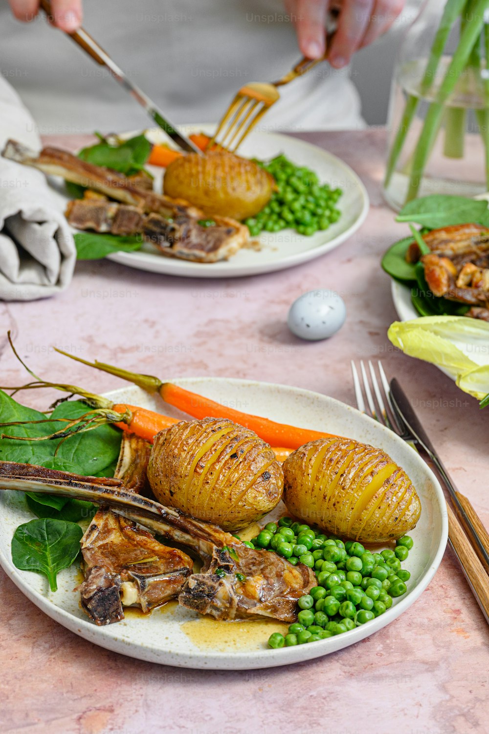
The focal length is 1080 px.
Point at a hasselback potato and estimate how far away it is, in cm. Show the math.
Location: (350, 491)
Edges: (283, 465), (418, 516)
Apparent size = √((418 − 283)² + (516 − 465)²) = 144 px
True size ≈ 7.7 cm
Distance from the camera = focal length × true size / apparent size = 1080 × 7.7 / 144 = 57.8 cm
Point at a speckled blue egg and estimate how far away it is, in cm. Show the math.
Location: (317, 315)
Edges: (289, 327), (344, 303)
Apparent size = √((344 − 289)² + (327 − 303)²) = 60 px
True size ≈ 4.1 cm
Distance from the camera = focal length × true size / apparent size = 1080 × 4.1 / 60 = 73.8 cm
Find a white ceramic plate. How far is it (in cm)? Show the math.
Location: (269, 241)
Edges: (115, 261), (359, 182)
Apparent size = √((359 − 115)² + (261 − 182)²) = 256 px
True size ≈ 20.4 cm
Distance from the camera = focal length × true size / apparent size = 1080 × 20.4 / 256 = 86.1 cm
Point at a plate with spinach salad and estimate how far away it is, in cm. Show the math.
Location: (273, 230)
Edges: (62, 206), (368, 204)
Apparent size = √((368 − 62)² + (206 − 204)²) = 306 px
True size ≈ 24.6 cm
Distance from the camera = focal length × true size / apparent size = 1080 × 24.6 / 306 = 86.8 cm
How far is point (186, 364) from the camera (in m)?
0.735
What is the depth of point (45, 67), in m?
1.015
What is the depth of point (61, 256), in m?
0.786
